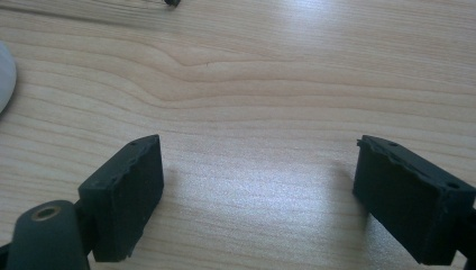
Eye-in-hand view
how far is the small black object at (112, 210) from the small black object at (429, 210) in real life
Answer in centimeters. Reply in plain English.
About 8.7 centimetres.

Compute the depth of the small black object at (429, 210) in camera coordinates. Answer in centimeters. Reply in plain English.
Around 6.6 centimetres.

